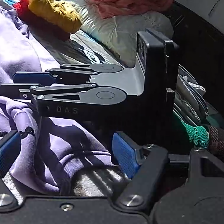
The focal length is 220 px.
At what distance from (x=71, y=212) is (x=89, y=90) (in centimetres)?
16.4

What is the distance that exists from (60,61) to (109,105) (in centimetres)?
39.0

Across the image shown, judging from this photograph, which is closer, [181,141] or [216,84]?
[181,141]

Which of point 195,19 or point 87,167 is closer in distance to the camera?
point 87,167

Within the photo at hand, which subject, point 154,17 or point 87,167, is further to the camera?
point 154,17

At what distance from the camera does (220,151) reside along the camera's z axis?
0.908 feet

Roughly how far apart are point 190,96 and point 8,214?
0.851 metres

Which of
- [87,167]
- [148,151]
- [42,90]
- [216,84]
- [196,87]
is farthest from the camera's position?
[216,84]

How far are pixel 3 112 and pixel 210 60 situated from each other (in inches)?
55.16

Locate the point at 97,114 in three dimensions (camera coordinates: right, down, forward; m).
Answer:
(-0.013, 0.002, 0.197)

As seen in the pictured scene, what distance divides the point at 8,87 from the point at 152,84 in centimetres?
16.0

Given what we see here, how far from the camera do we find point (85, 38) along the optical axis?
100.7 cm

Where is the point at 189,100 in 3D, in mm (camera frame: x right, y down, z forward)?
(308, -39, 835)

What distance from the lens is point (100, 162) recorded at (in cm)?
30.7

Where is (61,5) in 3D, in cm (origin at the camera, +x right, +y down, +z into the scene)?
(-15.9, -35.6, 66.1)

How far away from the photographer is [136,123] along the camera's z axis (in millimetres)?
232

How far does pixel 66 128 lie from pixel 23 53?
140mm

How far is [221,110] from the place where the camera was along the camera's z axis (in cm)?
126.6

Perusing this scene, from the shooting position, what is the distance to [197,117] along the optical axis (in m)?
0.828

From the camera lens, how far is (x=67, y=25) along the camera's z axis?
0.662m

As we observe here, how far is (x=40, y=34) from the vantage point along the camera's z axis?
604 mm

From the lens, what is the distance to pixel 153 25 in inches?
45.42

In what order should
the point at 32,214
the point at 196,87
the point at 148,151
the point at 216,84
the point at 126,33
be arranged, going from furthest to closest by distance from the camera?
1. the point at 216,84
2. the point at 126,33
3. the point at 196,87
4. the point at 148,151
5. the point at 32,214
